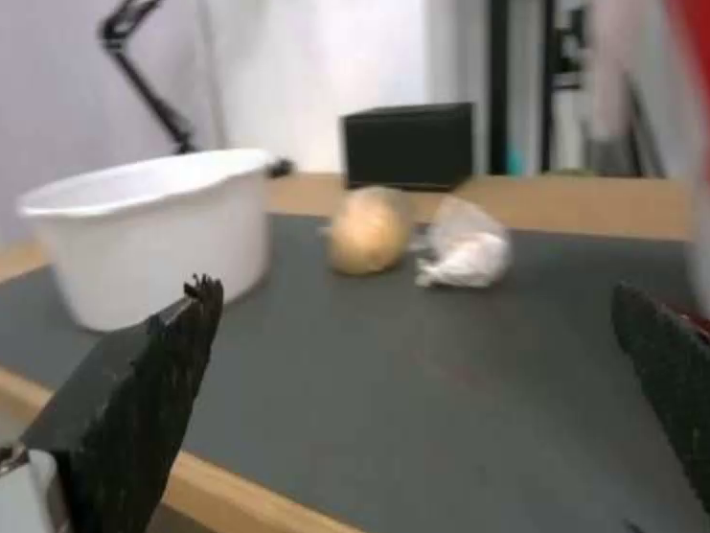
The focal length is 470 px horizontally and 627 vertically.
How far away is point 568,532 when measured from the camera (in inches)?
7.81

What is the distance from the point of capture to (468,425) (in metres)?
0.27

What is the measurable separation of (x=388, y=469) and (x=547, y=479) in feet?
0.27

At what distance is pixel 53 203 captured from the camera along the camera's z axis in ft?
1.54

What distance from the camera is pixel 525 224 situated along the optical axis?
0.58m

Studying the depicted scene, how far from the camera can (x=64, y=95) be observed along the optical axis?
105.8 cm

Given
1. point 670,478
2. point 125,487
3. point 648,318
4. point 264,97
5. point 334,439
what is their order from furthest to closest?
point 264,97
point 334,439
point 670,478
point 648,318
point 125,487

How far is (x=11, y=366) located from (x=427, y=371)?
0.37 m

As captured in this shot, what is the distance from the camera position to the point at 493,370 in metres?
0.31

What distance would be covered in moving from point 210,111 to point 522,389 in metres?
0.97

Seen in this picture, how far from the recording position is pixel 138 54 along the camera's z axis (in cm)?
108.6

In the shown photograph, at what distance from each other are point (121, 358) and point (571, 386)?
0.27 metres

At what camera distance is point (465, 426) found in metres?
0.27

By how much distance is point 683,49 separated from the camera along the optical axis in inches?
8.11

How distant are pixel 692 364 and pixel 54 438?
0.12m

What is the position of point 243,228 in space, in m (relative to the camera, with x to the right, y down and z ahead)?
(-0.102, -0.025, 0.437)

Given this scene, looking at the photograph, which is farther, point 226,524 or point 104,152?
point 104,152

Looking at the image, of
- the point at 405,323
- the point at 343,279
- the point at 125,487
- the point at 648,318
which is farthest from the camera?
the point at 343,279

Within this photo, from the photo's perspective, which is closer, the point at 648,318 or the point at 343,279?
the point at 648,318

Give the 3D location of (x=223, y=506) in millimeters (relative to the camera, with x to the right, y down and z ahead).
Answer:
(-73, 100, 257)

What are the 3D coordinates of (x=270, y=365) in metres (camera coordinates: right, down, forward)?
(-0.066, 0.059, 0.370)

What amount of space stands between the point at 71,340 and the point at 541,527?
1.420ft

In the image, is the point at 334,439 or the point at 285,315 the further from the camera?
the point at 285,315
